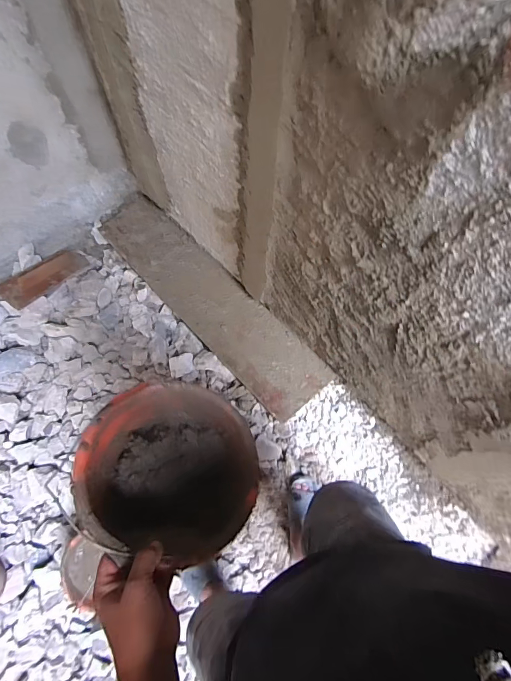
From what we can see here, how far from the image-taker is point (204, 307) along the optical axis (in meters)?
1.655

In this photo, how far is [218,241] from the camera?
1.597 metres

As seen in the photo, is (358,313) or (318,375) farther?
(318,375)

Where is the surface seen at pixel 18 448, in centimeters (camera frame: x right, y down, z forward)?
(-96.0, 43.5, 149.4)

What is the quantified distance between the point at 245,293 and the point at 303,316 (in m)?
0.374

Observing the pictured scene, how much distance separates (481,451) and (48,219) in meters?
1.985

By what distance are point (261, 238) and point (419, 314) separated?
521mm

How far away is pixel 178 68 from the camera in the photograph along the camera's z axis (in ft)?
3.136

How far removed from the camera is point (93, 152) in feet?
5.459

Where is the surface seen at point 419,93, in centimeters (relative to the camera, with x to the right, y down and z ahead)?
(22.8, -34.7, 53.5)

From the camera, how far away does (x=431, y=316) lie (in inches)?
33.60

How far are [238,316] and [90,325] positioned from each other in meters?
0.699

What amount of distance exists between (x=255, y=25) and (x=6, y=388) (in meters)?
1.610

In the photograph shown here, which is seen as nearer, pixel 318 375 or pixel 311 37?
pixel 311 37

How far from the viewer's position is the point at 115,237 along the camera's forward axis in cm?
185.5

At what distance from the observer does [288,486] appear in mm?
1435

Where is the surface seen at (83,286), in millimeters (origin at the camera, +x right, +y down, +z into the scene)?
(-858, -269, 1825)

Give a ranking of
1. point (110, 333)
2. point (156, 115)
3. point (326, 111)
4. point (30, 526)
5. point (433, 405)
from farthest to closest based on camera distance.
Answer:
point (110, 333) → point (30, 526) → point (156, 115) → point (433, 405) → point (326, 111)

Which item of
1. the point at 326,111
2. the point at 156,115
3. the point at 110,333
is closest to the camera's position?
the point at 326,111

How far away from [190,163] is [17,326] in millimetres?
1101

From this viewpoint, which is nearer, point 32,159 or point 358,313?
point 358,313

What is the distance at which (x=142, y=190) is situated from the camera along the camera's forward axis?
1.943 m

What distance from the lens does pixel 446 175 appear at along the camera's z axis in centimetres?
59.4
